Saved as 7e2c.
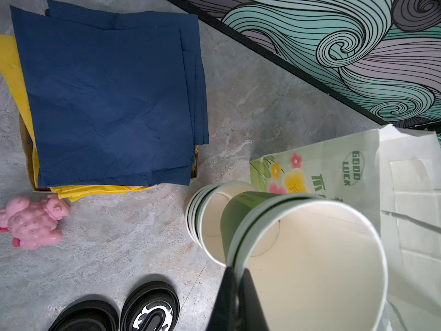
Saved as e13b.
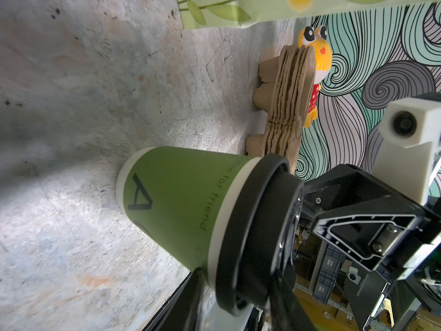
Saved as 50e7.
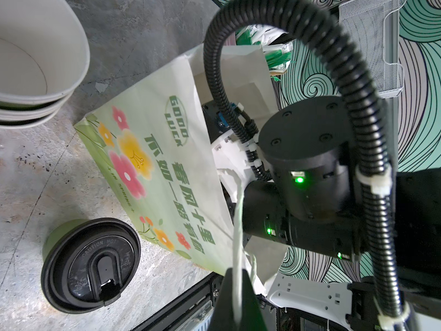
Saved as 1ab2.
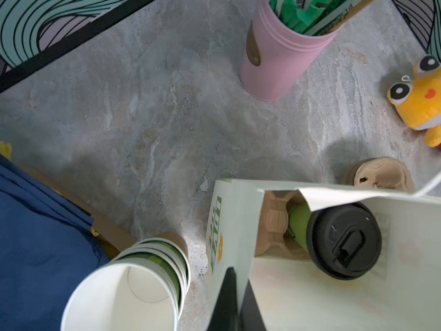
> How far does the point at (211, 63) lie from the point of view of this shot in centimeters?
35.3
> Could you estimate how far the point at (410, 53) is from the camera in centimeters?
38.3
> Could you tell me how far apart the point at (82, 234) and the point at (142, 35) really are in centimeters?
31.9
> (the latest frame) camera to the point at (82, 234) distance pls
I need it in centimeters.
25.3
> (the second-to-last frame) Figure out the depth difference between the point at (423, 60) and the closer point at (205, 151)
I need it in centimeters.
36.6
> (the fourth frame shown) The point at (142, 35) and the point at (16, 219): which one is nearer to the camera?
point at (16, 219)
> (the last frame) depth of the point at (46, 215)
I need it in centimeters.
24.8
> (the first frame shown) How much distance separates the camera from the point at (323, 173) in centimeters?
21.9
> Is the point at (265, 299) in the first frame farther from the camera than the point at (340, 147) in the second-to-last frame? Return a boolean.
True
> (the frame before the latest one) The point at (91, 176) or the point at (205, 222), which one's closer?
point at (205, 222)
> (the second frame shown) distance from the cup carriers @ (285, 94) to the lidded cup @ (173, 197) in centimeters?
21.8
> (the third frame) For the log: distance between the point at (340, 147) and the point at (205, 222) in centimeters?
11.4
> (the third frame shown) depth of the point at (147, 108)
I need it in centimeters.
14.3
